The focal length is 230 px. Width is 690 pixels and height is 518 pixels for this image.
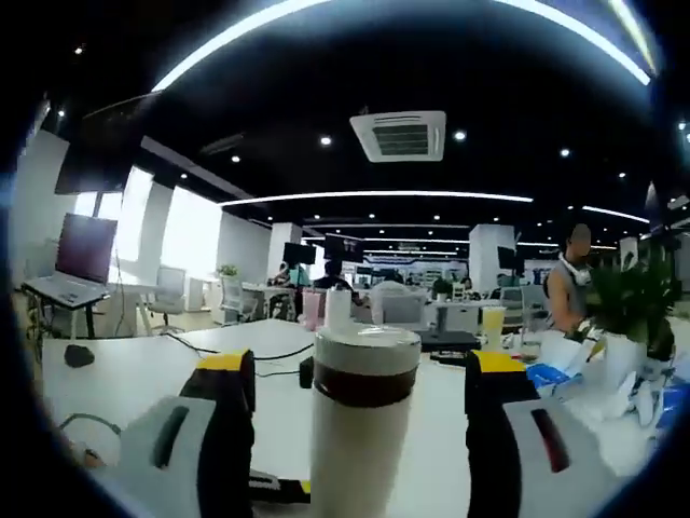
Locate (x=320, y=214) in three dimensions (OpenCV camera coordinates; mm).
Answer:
(-940, -961, 5734)

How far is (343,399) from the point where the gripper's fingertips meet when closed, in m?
0.040

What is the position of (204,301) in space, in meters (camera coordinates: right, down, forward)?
(-3.026, 0.985, 3.681)

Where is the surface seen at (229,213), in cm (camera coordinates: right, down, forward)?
(-318.7, -95.8, 496.0)

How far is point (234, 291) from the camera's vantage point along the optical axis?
3.005 m

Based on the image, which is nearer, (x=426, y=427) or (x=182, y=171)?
(x=426, y=427)

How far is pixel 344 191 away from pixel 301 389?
161.14 inches

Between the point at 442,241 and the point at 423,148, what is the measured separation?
10.280ft

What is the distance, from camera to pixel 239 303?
296.4 cm

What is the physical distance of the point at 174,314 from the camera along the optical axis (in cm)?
211.1

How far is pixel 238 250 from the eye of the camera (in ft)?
16.872

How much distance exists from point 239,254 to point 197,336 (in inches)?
202.99

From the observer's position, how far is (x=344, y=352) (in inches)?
4.02

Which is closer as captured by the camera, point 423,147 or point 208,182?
point 423,147

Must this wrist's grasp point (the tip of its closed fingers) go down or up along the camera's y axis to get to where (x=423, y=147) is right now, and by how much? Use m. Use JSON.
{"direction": "up", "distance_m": 1.302}

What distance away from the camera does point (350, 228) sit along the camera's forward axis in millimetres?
5575

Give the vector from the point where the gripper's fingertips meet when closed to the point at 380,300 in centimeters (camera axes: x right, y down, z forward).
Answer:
(19.9, 40.1, 196.6)

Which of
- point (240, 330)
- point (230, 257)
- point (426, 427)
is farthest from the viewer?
point (230, 257)

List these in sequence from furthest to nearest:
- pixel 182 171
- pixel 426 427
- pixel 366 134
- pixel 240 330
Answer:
pixel 182 171 → pixel 366 134 → pixel 240 330 → pixel 426 427

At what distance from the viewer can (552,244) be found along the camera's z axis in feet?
15.052

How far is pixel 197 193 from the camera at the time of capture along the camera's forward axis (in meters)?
4.161

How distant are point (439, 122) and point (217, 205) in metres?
5.089

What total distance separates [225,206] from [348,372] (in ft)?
19.328

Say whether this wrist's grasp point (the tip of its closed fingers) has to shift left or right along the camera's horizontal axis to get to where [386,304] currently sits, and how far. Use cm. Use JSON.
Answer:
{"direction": "right", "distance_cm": 25.8}

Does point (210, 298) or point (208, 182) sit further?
point (208, 182)

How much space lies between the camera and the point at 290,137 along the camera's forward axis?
2887 millimetres

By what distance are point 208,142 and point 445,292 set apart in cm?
434.5
